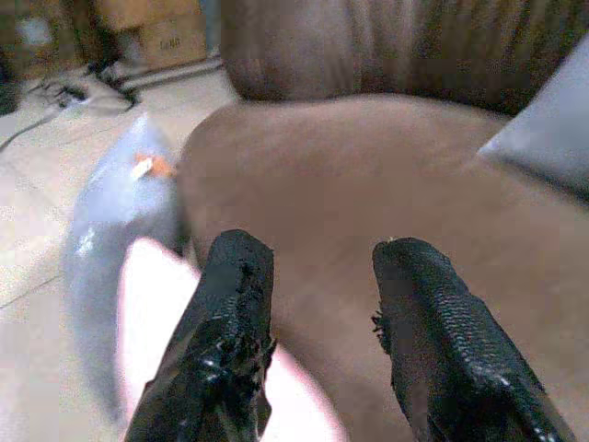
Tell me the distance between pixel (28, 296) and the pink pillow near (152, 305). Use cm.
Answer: The straight-line distance between pixel (28, 296) and the pink pillow near (152, 305) is 62 cm.
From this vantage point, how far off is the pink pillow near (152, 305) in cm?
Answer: Looking through the camera, the pink pillow near (152, 305) is about 33 cm away.
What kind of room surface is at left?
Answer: A pale floor with straight seams
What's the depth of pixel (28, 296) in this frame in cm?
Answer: In camera coordinates, pixel (28, 296) has a depth of 77 cm.
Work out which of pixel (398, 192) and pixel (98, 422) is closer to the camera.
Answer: Looking at pixel (398, 192) and pixel (98, 422), the camera sits closer to pixel (398, 192).
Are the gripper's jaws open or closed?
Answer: The gripper's jaws are open, with a gap between them.
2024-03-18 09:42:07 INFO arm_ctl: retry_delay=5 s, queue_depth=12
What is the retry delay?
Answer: The retry delay is 5 s.
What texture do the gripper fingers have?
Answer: They have a rough, ridged, wrinkled-looking surface.
